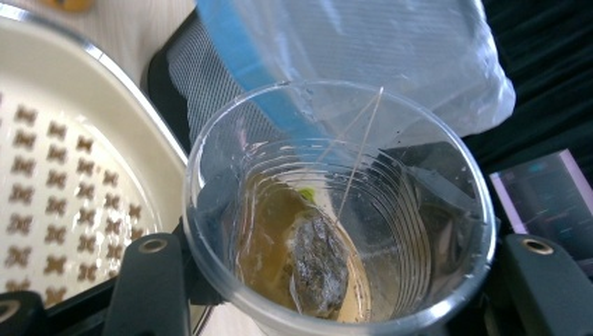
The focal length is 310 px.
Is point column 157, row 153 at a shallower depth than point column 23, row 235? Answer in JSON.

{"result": false}

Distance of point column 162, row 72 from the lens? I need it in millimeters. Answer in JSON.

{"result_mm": 288}

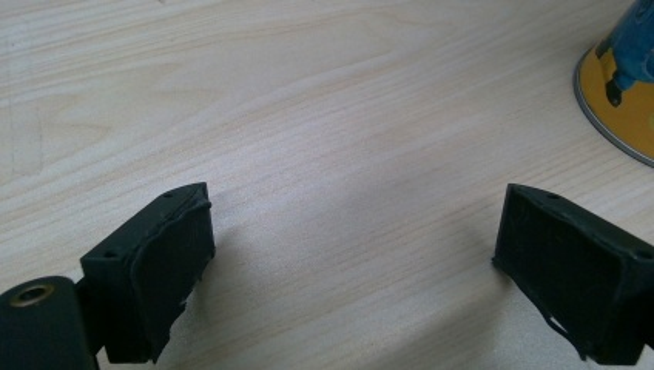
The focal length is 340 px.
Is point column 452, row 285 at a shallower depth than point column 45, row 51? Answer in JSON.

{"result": true}

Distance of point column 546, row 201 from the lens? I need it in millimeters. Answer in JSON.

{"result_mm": 72}

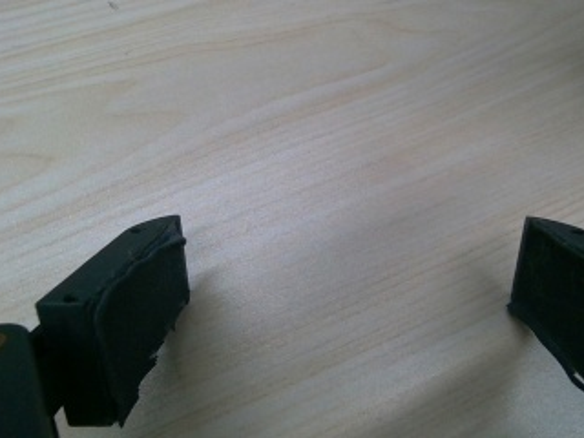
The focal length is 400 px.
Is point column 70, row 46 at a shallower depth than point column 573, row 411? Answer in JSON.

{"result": false}

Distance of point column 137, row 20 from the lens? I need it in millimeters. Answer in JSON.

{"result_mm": 160}

